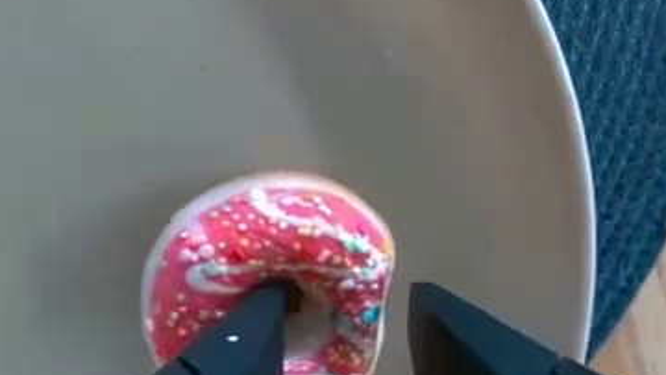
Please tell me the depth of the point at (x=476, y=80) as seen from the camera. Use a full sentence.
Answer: The distance from the camera to the point at (x=476, y=80) is 11.5 cm.
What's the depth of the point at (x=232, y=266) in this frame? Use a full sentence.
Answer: The point at (x=232, y=266) is at a depth of 9.9 cm.
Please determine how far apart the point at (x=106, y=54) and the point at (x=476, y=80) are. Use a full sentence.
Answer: Measured point to point, the point at (x=106, y=54) and the point at (x=476, y=80) are 6.9 cm apart.
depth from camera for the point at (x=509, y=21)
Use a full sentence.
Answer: Measured from the camera, the point at (x=509, y=21) is 10.9 cm away.
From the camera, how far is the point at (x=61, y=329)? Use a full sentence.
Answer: The point at (x=61, y=329) lies at roughly 11.3 cm from the camera.
